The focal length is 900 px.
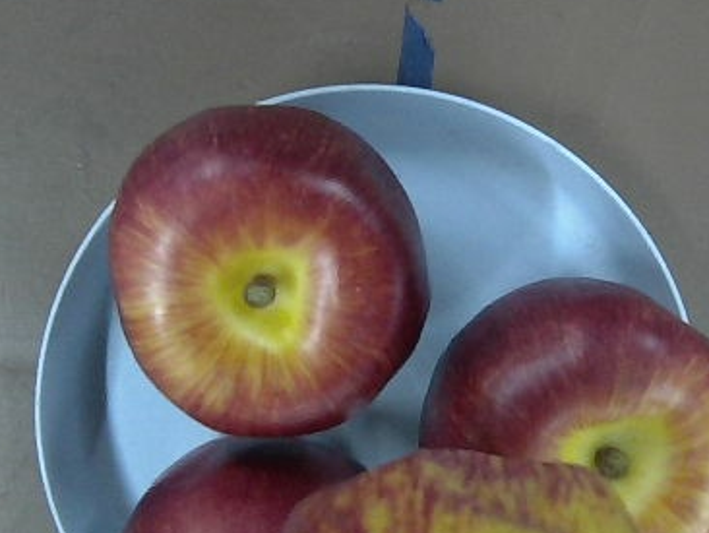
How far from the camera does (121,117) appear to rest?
0.260m

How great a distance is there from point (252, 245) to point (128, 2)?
10.4 cm

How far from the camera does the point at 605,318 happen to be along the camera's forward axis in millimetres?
199

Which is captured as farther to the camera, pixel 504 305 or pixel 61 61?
pixel 61 61

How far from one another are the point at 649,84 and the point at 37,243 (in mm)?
182

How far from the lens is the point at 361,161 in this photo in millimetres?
199

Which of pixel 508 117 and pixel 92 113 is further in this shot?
pixel 92 113

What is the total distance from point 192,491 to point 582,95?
150 mm

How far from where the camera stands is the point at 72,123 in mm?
260

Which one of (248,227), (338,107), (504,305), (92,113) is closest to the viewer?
(248,227)

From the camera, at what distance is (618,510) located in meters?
0.138

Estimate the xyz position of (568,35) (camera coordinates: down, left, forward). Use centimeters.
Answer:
(-6.5, -6.0, 25.3)

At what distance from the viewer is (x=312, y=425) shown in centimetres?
20.3

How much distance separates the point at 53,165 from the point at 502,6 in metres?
0.136

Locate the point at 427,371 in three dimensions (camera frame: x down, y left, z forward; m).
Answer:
(0.030, -0.021, 0.254)

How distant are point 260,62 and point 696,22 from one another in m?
0.124

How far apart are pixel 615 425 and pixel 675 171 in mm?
94

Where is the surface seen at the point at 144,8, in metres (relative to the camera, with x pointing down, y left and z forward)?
(-0.073, 0.059, 0.256)

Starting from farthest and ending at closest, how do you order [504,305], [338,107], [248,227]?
1. [338,107]
2. [504,305]
3. [248,227]

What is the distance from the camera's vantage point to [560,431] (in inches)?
7.61

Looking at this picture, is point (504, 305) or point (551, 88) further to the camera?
point (551, 88)

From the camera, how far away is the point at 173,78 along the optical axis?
10.16 inches

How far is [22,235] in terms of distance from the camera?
26.4 centimetres
